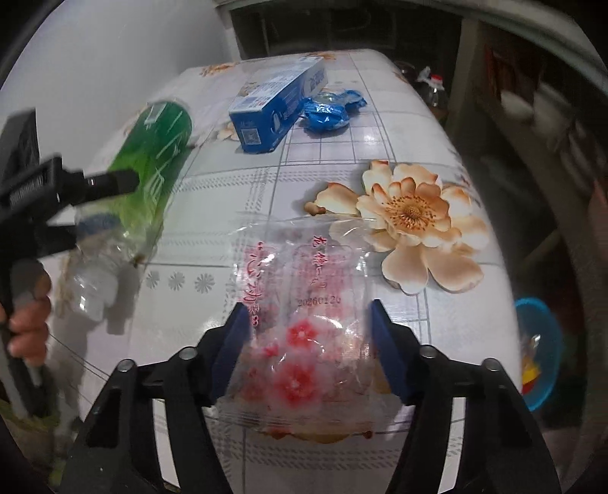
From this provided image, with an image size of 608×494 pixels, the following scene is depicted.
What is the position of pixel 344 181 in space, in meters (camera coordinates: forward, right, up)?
(0.160, 0.023, 0.049)

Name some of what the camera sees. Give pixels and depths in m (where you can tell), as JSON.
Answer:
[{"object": "crumpled blue wrapper", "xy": [329, 110], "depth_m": 0.180}, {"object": "clear wrapper", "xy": [304, 304]}, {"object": "blue basin", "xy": [542, 342]}]

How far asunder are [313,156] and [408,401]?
0.17 m

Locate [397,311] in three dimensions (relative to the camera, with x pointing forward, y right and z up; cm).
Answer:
(11.0, 4.3, -3.0)

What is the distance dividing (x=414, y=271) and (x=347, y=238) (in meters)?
0.04

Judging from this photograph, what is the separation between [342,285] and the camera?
11.8 cm

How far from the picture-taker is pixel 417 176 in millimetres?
155

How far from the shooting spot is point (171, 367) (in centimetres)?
6.1

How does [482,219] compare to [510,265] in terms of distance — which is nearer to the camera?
[482,219]

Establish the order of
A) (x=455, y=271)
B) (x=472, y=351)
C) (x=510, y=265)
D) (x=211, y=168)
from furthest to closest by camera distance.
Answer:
(x=510, y=265)
(x=211, y=168)
(x=455, y=271)
(x=472, y=351)

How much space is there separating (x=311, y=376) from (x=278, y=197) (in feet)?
0.38

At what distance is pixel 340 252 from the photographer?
12.8 cm

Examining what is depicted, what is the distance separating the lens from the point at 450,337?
98 millimetres

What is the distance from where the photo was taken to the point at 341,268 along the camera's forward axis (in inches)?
4.84

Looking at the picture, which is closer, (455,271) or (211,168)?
(455,271)

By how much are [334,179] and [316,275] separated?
0.252 feet

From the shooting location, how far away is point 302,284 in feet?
0.40

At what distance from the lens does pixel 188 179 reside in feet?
0.59
